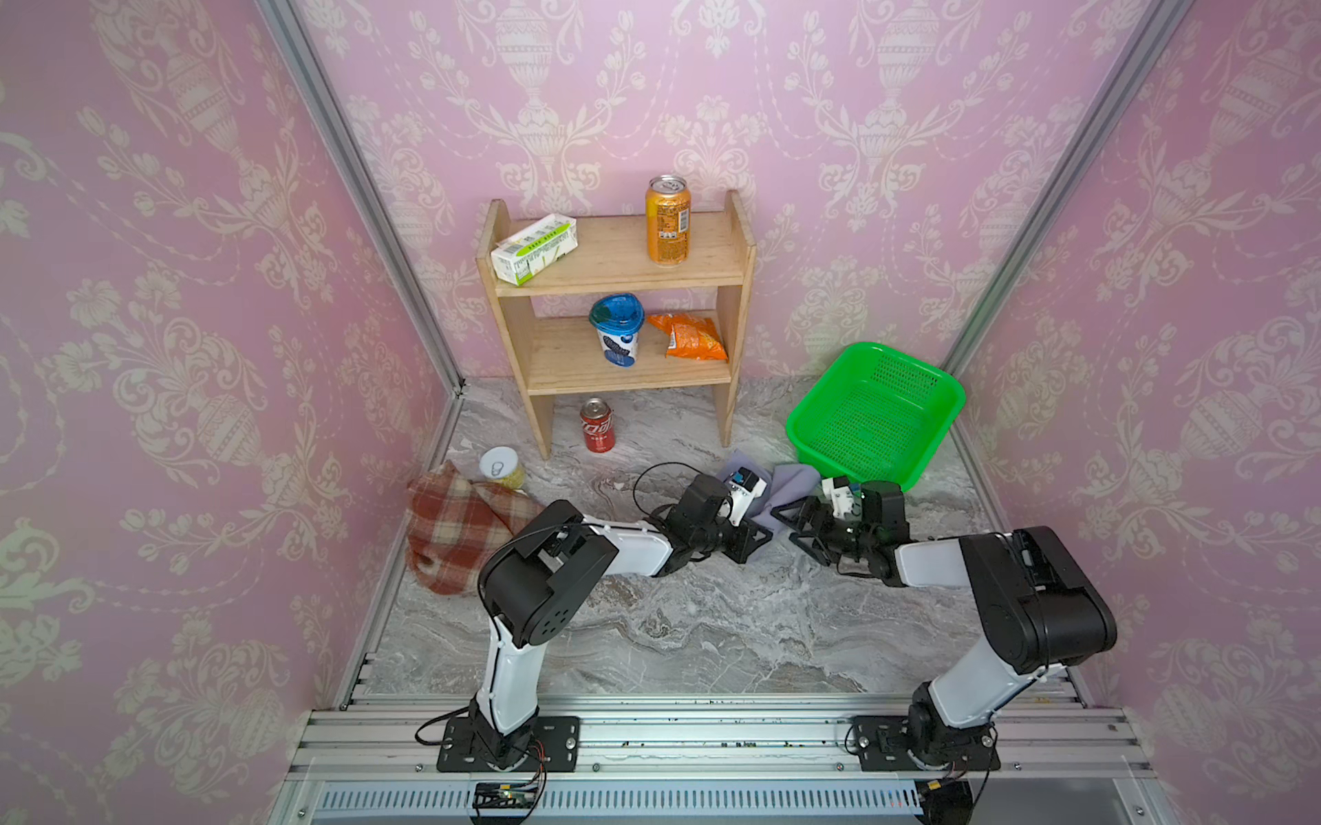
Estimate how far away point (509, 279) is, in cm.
74.1
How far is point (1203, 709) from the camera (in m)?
0.666
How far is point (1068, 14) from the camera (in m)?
0.710
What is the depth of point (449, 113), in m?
0.812
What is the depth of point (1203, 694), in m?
0.665
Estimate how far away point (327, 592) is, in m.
0.829
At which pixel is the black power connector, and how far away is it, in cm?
(956, 797), 72.7 cm
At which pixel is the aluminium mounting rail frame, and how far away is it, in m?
(642, 759), 0.747 m
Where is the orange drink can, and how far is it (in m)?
(669, 207), 0.710 m
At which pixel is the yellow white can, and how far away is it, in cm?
(497, 463), 101.1 cm
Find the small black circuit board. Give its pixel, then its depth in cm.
(487, 796), 74.5 cm
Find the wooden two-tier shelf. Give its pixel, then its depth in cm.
(605, 317), 89.1 cm
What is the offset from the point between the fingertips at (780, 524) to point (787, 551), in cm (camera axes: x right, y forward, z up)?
1.5, 1.0, -5.3
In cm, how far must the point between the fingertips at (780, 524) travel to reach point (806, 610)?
15.4
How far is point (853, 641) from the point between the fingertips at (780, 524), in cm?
22.4
